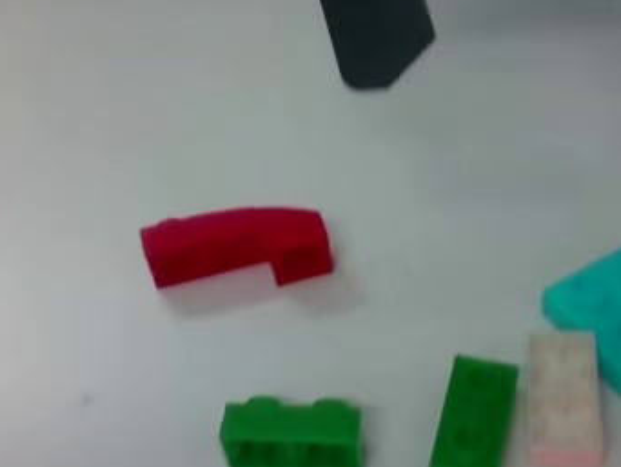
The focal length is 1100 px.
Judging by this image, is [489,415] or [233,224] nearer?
[489,415]

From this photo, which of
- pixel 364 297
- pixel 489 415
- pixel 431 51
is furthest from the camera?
pixel 431 51

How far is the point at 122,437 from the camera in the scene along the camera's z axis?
262 mm

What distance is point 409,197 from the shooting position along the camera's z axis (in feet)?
0.997

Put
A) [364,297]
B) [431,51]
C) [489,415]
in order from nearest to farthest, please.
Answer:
[489,415], [364,297], [431,51]

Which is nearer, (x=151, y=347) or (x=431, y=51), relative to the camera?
(x=151, y=347)

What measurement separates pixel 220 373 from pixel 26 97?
0.125 metres

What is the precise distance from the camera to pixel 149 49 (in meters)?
0.355

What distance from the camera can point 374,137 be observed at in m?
0.320

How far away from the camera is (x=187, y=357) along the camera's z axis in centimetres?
27.5

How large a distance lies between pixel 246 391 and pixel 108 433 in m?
0.034

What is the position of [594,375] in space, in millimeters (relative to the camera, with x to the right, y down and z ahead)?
(65, 32, 248)

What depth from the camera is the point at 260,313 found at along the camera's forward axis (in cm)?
28.2

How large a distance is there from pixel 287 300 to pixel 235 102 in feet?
0.259

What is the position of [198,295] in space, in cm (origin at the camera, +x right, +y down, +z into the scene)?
(-2.9, 1.6, 28.8)

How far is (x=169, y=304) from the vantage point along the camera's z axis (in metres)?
0.287

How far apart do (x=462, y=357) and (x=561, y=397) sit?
2.5cm

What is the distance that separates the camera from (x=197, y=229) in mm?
284

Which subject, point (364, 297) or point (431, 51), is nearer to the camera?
point (364, 297)

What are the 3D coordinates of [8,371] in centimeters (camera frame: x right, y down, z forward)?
(-7.5, 3.5, 27.8)

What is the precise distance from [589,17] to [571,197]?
7.6 cm

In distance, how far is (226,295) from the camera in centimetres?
28.7

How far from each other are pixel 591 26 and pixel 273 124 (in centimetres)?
10.4
